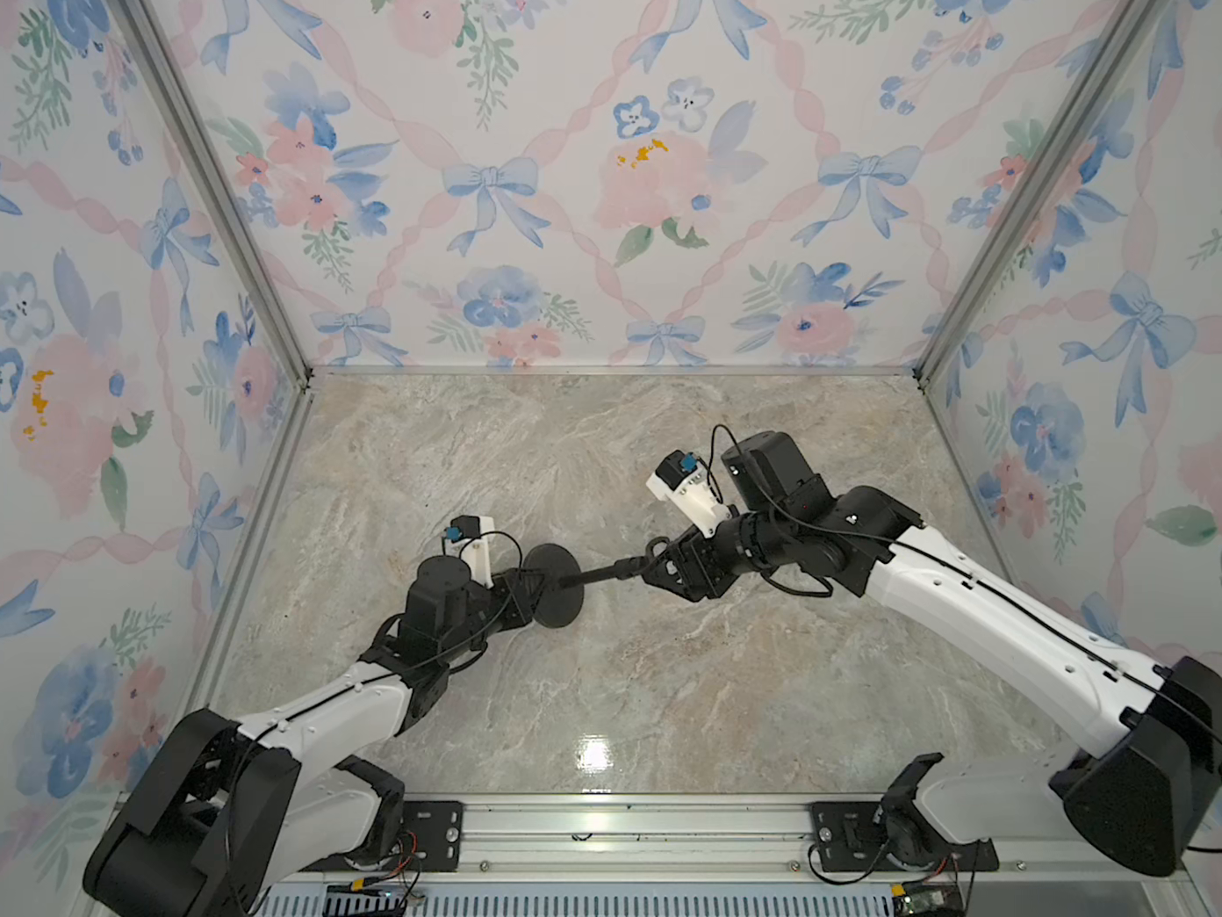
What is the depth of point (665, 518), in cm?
103.4
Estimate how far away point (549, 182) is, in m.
0.978
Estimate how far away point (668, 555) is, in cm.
67.8
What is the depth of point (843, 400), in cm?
119.7
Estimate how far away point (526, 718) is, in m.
0.843
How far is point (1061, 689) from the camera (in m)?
0.440
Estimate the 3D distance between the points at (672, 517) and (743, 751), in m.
0.347
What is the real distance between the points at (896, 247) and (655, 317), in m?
0.406
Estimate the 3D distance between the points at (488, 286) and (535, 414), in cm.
23.5
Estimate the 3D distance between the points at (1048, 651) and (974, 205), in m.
0.806
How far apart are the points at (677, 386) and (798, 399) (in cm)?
22.1
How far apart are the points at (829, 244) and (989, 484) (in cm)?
48.1
